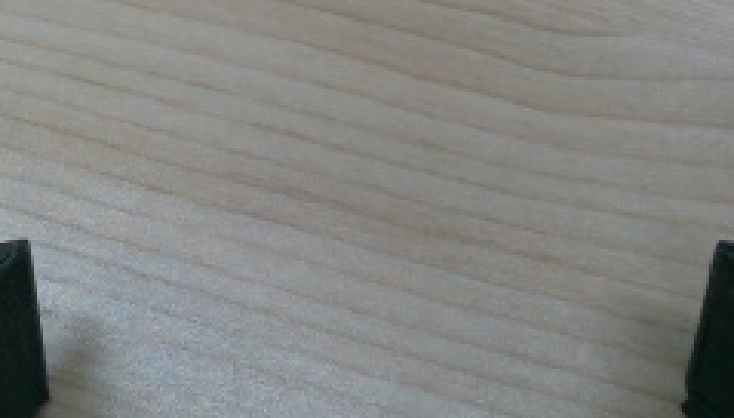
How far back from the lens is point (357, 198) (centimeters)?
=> Depth: 10.9 centimeters.
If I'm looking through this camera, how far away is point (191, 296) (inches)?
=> I'd say 3.9 inches.
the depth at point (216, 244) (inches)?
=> Its depth is about 4.1 inches.
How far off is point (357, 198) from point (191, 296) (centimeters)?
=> About 3.1 centimeters apart.
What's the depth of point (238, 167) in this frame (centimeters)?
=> The depth is 11.0 centimeters.
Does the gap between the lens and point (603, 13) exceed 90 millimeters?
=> Yes
